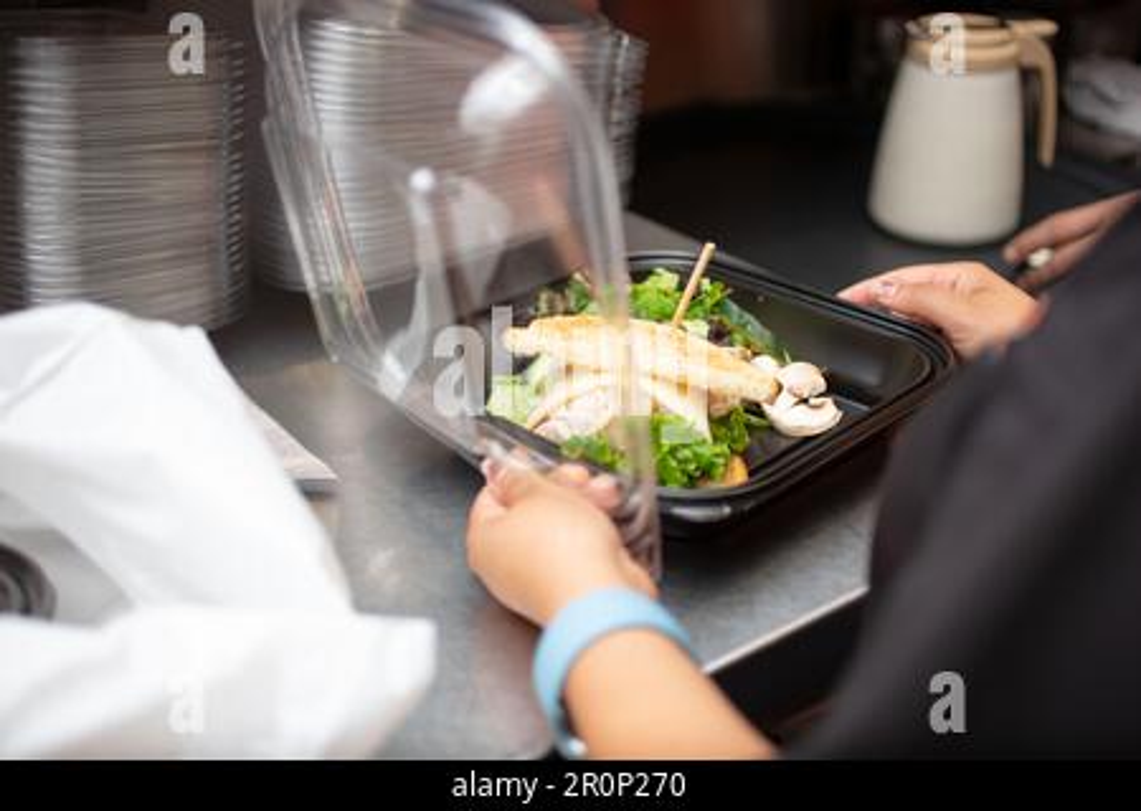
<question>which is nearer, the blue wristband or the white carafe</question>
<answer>blue wristband</answer>
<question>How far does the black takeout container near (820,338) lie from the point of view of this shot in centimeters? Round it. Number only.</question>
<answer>122</answer>
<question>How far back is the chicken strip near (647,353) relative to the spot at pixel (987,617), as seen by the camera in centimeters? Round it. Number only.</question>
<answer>29</answer>
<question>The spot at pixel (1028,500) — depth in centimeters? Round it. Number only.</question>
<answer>82</answer>
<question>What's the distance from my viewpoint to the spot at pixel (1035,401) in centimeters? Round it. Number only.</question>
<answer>83</answer>
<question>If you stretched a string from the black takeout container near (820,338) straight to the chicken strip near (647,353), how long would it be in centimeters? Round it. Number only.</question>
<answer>14</answer>
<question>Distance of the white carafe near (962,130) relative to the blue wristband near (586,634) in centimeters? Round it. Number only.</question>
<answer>64</answer>
